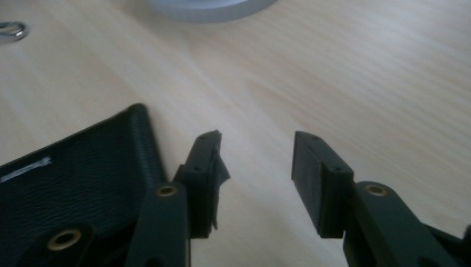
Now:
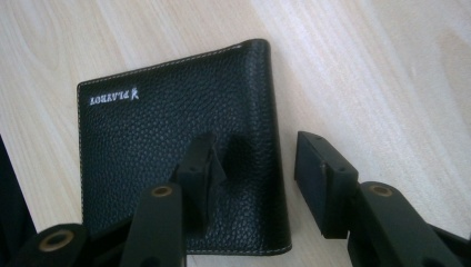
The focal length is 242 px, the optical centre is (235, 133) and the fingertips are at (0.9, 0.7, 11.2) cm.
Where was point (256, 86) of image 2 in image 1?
[142, 133]
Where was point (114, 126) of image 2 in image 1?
[25, 191]
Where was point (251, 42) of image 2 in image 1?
[133, 106]
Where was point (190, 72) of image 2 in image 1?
[90, 133]
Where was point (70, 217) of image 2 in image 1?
out of view
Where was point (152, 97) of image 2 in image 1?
[62, 158]
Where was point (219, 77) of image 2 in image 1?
[113, 132]
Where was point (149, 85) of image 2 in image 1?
[60, 150]
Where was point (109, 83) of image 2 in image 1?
[22, 161]
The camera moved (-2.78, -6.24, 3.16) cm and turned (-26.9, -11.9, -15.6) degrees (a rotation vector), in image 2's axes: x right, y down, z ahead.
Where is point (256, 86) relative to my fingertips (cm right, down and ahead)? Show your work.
Match in image 1: (142, 133)
Lens distortion: small
Corrected for the turn = (142, 133) rotated by (26.9, 11.9, 15.6) degrees = (208, -7)
Disparity in y = -7 - 86 = -93 px
Pixels from centre = -7 - 133 = -140 px
Depth = (focal length * move down - pixels from centre * move ahead) / disparity = (242 * (-6.24) - (-140) * 3.16) / (-93) = (-1510.08 - (-442.4)) / (-93) = -1067.68 / (-93) = 11.5 cm
Right of the camera = (x - centre x) * depth / focal length = (256 - 235) * 11.5 / 242 = 1.0 cm
Down from the camera = (y - centre y) * depth / focal length = (86 - 133) * 11.5 / 242 = -2.2 cm
From the fingertips = (right, down, depth) - fingertips = (1.0, -2.2, 11.5) - (0.9, 0.7, 11.2) = (0.1, -2.9, 0.3) cm
Between the fingers? no
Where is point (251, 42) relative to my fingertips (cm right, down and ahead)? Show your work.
Match in image 1: (133, 106)
Lens distortion: small
Corrected for the turn = (133, 106) rotated by (26.9, 11.9, 15.6) degrees = (203, -44)
Disparity in y = -44 - 42 = -86 px
Pixels from centre = -44 - 133 = -177 px
Depth = (focal length * move down - pixels from centre * move ahead) / disparity = (242 * (-6.24) - (-177) * 3.16) / (-86) = (-1510.08 - (-559.32)) / (-86) = -950.76 / (-86) = 11.1 cm
Right of the camera = (x - centre x) * depth / focal length = (251 - 235) * 11.1 / 242 = 0.7 cm
Down from the camera = (y - centre y) * depth / focal length = (42 - 133) * 11.1 / 242 = -4.2 cm
From the fingertips = (right, down, depth) - fingertips = (0.7, -4.2, 11.1) - (0.9, 0.7, 11.2) = (-0.2, -4.9, -0.1) cm
Between the fingers? no
